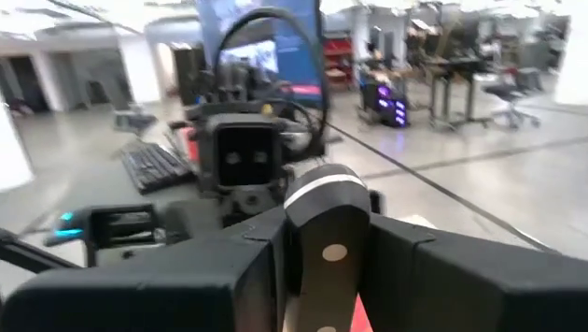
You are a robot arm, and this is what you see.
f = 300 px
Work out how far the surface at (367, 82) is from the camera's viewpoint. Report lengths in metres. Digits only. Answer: 5.28
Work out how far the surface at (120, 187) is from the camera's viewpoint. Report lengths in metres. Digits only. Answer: 0.92
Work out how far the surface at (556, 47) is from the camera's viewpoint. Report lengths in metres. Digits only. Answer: 4.84
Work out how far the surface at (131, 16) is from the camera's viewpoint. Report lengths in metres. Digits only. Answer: 4.68
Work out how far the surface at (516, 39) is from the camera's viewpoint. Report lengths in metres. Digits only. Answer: 4.80
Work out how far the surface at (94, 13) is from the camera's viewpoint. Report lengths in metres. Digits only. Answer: 4.61
